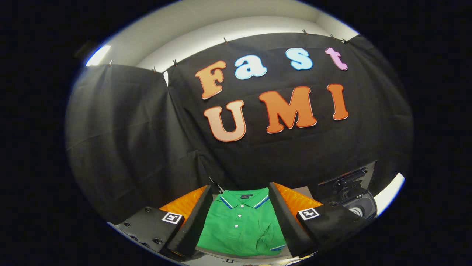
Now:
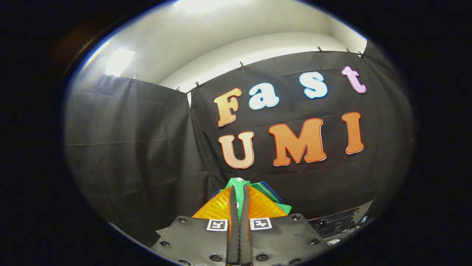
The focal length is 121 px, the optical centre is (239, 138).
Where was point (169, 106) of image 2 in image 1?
[145, 86]
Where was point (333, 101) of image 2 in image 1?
[318, 73]
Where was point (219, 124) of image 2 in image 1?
[204, 96]
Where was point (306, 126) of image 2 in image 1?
[296, 93]
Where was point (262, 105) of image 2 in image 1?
[250, 75]
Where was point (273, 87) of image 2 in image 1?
[260, 58]
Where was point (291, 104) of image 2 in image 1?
[279, 74]
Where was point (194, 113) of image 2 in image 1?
[173, 91]
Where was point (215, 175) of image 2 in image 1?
[204, 154]
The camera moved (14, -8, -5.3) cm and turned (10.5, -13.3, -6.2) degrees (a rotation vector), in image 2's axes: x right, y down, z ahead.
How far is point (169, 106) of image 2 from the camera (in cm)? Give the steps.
In image 1: (145, 86)
Lens distortion: too large to triangulate
Depth ≈ 105.4 cm
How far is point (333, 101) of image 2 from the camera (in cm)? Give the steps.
In image 1: (318, 73)
Lens distortion: too large to triangulate
Depth ≈ 61.6 cm
